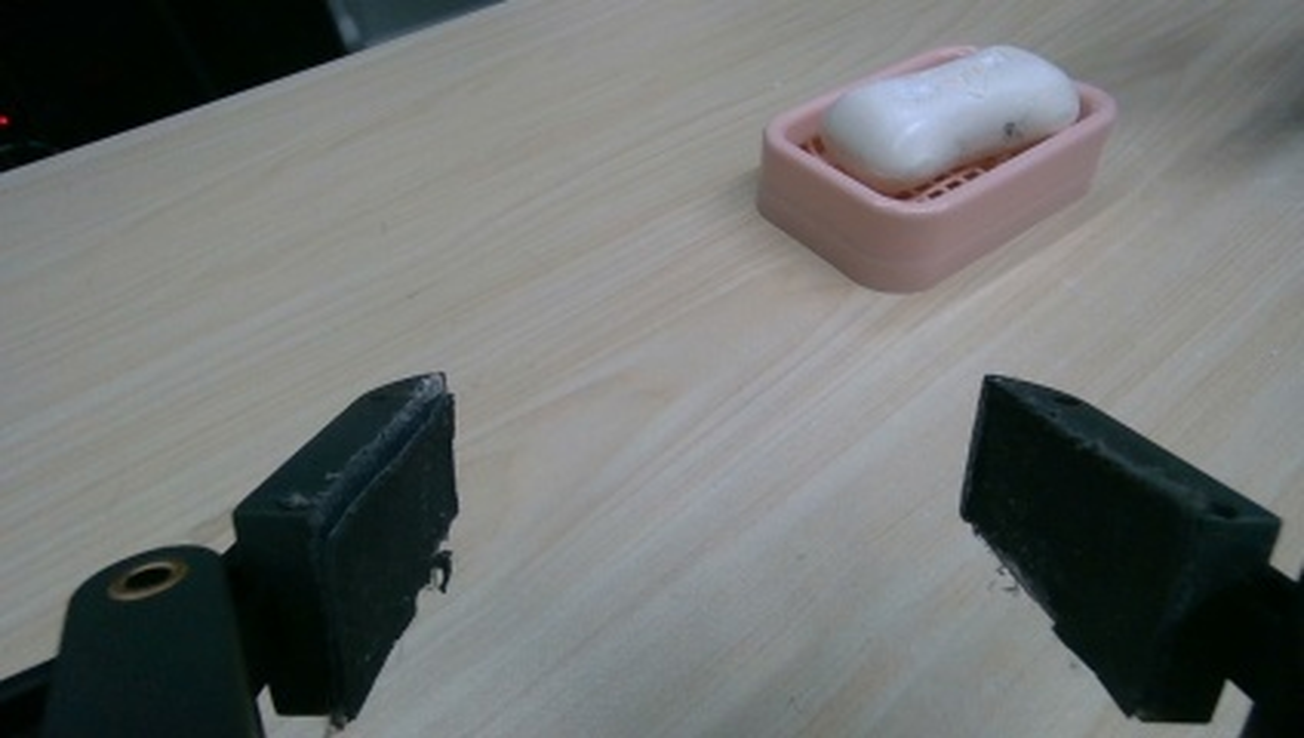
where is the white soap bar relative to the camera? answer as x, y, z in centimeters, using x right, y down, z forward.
(9.8, -8.7, 23.0)
